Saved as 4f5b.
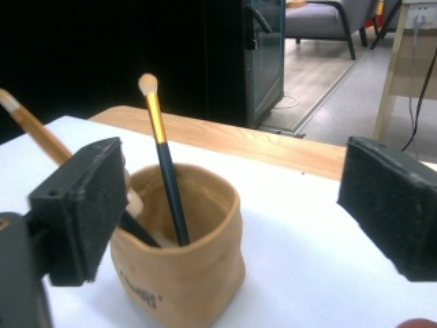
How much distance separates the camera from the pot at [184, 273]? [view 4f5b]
~0.14m.
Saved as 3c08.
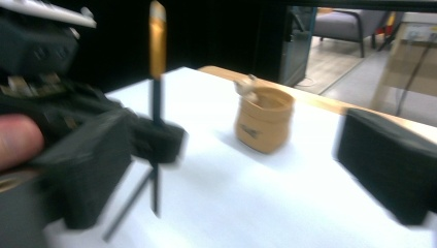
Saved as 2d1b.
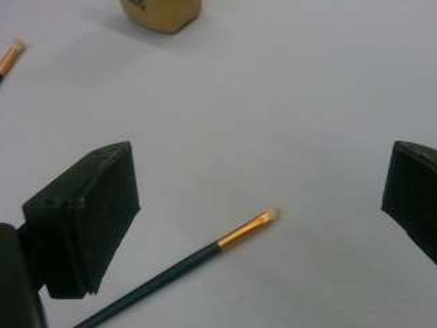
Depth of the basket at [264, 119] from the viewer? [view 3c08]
~0.30m.
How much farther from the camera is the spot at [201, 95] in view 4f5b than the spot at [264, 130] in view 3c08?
1.04m.
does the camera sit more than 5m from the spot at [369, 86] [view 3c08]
No.
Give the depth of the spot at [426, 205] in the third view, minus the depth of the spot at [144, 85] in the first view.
-0.12m.
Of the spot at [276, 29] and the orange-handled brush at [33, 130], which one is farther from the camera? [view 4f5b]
The spot at [276, 29].
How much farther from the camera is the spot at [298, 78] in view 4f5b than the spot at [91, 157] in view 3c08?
2.59m.
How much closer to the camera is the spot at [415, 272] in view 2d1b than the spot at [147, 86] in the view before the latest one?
0.40m.
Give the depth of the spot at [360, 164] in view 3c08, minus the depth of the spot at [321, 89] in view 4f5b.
-2.28m.
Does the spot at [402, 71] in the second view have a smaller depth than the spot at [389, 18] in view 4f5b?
Yes.
